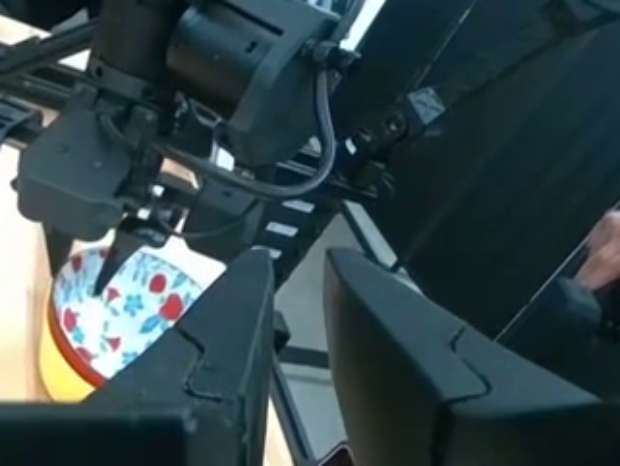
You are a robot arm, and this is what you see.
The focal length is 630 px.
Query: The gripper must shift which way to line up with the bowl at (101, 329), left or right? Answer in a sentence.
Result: The lateral correction needed for the bowl is to the left.
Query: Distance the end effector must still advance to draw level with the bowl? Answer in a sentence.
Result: For the fingertips to be even with the bowl, the arm must advance 26.8 cm.
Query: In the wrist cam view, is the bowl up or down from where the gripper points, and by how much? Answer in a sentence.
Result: Measured in the wrist cam image, the bowl's vertical distance from the end effector's aim line is 19.2 cm down.
